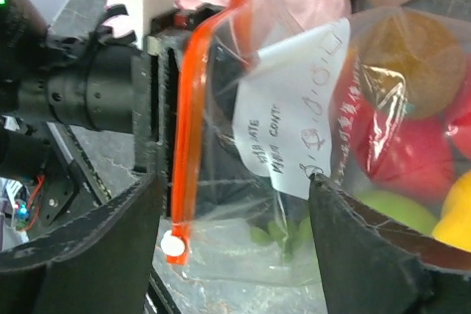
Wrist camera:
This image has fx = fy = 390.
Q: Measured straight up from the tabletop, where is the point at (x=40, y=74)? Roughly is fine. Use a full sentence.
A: The point at (x=40, y=74) is 0.20 m above the tabletop.
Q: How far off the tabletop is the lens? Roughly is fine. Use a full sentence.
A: The lens's height over the tabletop is 0.31 m.
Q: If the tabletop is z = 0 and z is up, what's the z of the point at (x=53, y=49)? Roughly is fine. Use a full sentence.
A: The point at (x=53, y=49) is 0.20 m above the tabletop.
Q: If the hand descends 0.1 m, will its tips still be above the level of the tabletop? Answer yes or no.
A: yes
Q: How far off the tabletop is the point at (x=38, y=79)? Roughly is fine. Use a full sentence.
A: Relative to the tabletop, the height of the point at (x=38, y=79) is 0.20 m.
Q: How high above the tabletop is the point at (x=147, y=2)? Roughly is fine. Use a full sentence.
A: Measured up from the tabletop, the point at (x=147, y=2) is at 0.20 m.
